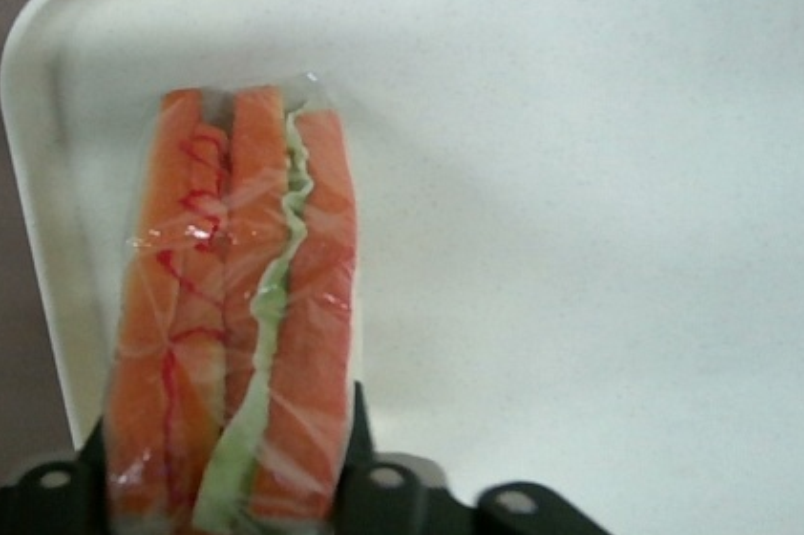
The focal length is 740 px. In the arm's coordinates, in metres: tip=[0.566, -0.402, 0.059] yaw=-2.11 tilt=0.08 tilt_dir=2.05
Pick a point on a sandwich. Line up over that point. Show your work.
Sandwich: at (237, 331)
Where the gripper would land: (244, 417)
Error right in the image ≈ 0.002 m
Error up in the image ≈ 0.029 m
Image right, in the arm's axes = (cos(yaw), sin(yaw)) = (cos(-2.11), sin(-2.11)) = (-0.513, -0.858)
Image up, in the arm's axes = (-sin(yaw), cos(yaw)) = (0.858, -0.513)
Move = error right · image right + error up · image up = 0.002 · (-0.513, -0.858) + 0.029 · (0.858, -0.513) = (0.024, -0.017) m
Goal = tip + move = (0.566, -0.402) + (0.024, -0.017) = (0.590, -0.419) m
Length of the move = √(0.024² + (-0.017)²) = 0.029 m
Lined up before the move (within 0.02 m)? 0.029 ≥ 0.02, so no
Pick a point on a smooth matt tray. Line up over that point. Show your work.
Smooth matt tray: at (600, 207)
Where the gripper would land: (244, 417)
Error right in the image ≈ 0.094 m
Error up in the image ≈ 0.033 m
Image right, in the arm's axes = (cos(yaw), sin(yaw)) = (cos(-2.11), sin(-2.11)) = (-0.513, -0.858)
Image up, in the arm's axes = (-sin(yaw), cos(yaw)) = (0.858, -0.513)
Move = error right · image right + error up · image up = 0.094 · (-0.513, -0.858) + 0.033 · (0.858, -0.513) = (-0.020, -0.098) m
Goal = tip + move = (0.566, -0.402) + (-0.020, -0.098) = (0.546, -0.500) m
Length of the move = √((-0.020)² + (-0.098)²) = 0.100 m
Lined up before the move (within 0.02 m)? 0.100 ≥ 0.02, so no
